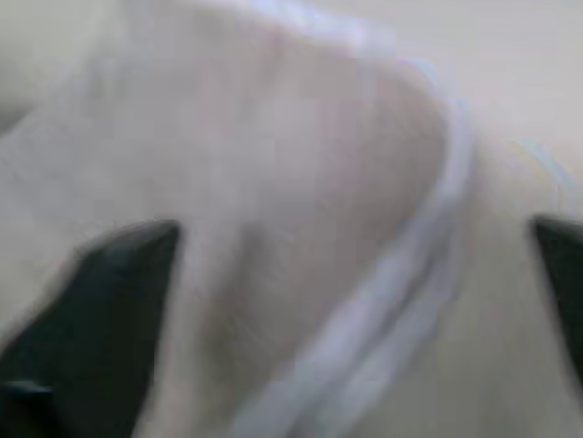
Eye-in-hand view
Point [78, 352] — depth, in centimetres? approximately 6.2 cm
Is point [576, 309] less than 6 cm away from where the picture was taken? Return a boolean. false
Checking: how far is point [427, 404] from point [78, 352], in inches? approximately 3.4 in
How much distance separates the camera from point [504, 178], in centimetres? approximately 15.3 cm
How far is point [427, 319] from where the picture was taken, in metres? approximately 0.132 m
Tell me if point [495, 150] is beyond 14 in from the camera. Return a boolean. false
